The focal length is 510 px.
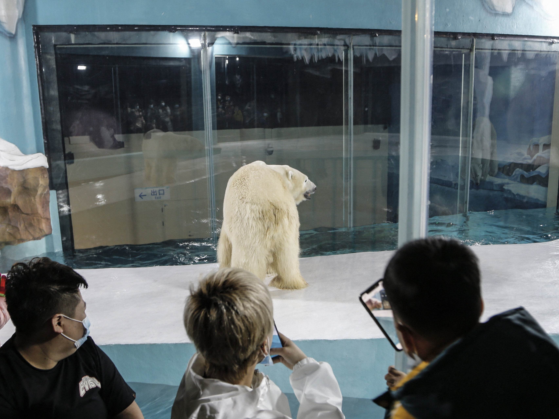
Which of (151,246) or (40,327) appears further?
(151,246)

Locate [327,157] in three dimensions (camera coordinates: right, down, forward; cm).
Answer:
(37, -40, 403)

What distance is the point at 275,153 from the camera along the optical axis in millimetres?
3979

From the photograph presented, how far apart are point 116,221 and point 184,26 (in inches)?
63.7

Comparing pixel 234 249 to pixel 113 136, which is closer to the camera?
pixel 234 249

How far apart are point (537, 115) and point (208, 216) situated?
2.51 m

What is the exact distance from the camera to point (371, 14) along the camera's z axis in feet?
12.1

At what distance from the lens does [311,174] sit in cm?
405

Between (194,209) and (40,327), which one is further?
(194,209)

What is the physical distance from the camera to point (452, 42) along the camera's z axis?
3938 mm

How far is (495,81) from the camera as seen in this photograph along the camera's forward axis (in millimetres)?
3852

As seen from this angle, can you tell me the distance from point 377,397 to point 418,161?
29.8 inches

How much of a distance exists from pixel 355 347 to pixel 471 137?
8.13 ft

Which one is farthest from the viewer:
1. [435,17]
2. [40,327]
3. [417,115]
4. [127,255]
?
[127,255]

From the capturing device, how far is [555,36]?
8.71ft

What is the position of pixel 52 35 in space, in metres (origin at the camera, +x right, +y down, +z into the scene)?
(-1.62, -1.24, 3.73)

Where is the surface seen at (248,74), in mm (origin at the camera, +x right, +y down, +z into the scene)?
(-243, -1042, 4028)

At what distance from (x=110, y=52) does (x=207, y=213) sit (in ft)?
4.74

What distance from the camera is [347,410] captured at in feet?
8.54

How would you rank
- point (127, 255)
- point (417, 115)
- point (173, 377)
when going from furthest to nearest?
point (127, 255), point (173, 377), point (417, 115)

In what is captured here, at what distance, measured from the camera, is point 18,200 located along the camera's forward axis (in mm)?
4181

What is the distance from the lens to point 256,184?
2888mm

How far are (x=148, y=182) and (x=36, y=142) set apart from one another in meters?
0.92
